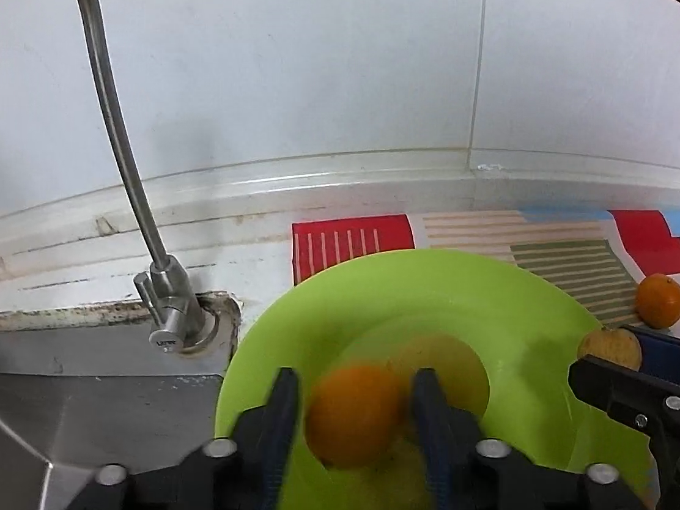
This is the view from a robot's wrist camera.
For the orange at pixel x=354, y=415 and the green plate, whose distance to the camera is larger? Answer: The more distant is the green plate.
Can I get the width of the orange at pixel x=354, y=415? Answer: 2.7 cm or so.
How far are the orange at pixel x=354, y=415 and the green plate at pixel x=361, y=307 from each other? Answer: 12.4 cm or so.
